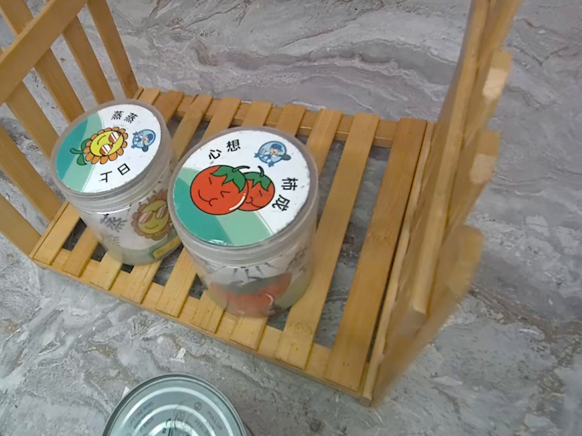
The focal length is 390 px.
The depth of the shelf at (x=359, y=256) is 290 millimetres.
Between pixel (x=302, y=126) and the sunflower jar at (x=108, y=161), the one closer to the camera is the sunflower jar at (x=108, y=161).
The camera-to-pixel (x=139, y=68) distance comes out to 461 millimetres.
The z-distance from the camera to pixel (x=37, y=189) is 291 millimetres.
